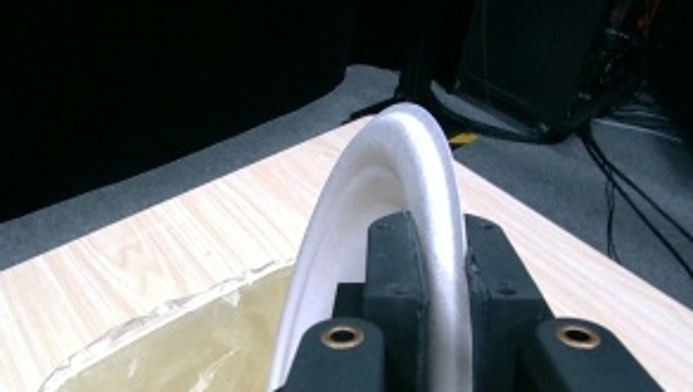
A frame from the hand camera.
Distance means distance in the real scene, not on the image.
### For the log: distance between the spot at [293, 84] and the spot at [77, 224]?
65.0 cm

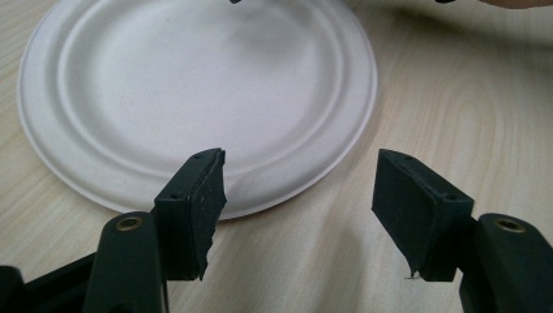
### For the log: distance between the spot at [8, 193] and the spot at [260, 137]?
11.0 cm

